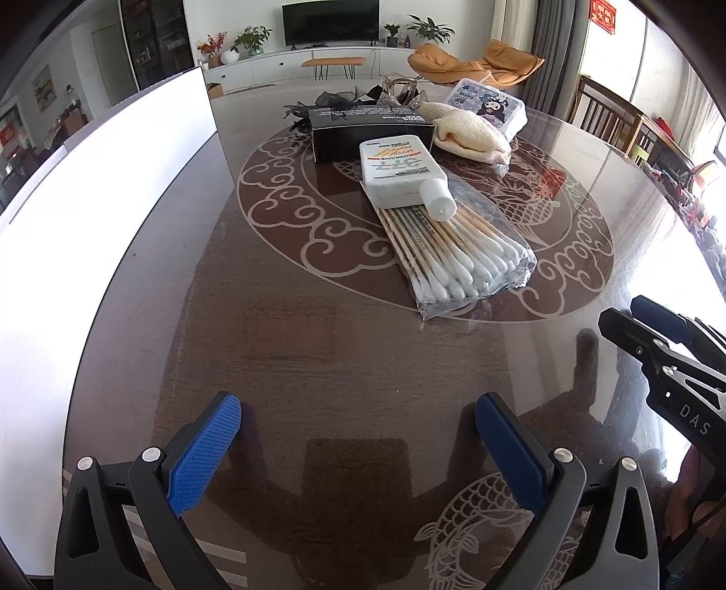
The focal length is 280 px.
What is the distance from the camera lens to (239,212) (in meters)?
0.180

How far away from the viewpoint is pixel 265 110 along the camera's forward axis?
1.001 ft

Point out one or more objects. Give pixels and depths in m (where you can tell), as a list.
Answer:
- cream knitted cloth (468,134): 0.186 m
- black box (372,132): 0.189 m
- dark hair bow (336,98)
- cartoon label (492,107): 0.219 m
- white flat bottle (399,170): 0.158 m

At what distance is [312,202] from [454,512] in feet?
0.648

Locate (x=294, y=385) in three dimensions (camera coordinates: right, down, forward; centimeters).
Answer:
(-2.7, 3.1, 11.9)

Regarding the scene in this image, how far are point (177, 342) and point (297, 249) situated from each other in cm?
8.7

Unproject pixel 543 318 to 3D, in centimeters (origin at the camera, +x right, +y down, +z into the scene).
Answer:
(10.8, 0.2, 13.5)

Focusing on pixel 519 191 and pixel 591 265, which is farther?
pixel 519 191

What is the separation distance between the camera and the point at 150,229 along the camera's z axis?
7.01 inches

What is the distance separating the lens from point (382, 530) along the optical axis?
8.7 cm

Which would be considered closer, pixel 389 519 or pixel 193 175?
pixel 389 519

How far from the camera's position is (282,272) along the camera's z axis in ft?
0.493

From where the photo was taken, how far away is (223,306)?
0.140m

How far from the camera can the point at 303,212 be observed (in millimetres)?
176

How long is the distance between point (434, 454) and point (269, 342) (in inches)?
3.56

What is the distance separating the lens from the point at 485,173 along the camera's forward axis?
20.9 cm

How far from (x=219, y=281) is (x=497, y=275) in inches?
5.88

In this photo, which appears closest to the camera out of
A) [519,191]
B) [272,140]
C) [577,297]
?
[577,297]
